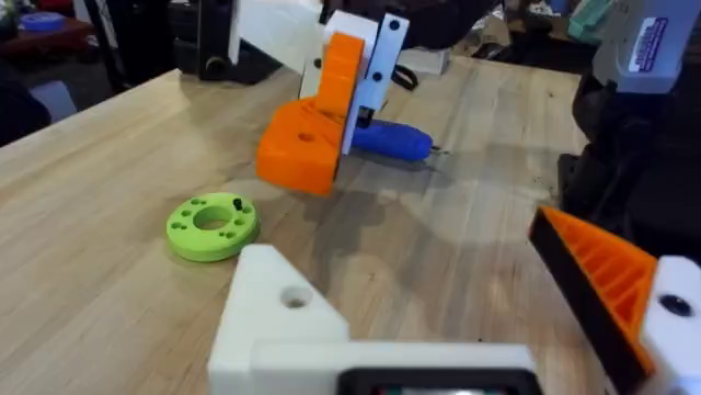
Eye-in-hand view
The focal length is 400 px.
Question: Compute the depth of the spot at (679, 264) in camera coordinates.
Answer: 149 millimeters

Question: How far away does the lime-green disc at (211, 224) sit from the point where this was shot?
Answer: 420 millimeters

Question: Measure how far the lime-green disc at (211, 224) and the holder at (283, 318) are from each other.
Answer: 320 millimeters

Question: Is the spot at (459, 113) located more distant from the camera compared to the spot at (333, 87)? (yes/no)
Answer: yes

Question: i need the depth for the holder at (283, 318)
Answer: 125 millimeters

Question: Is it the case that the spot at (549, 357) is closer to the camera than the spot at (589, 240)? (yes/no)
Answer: no

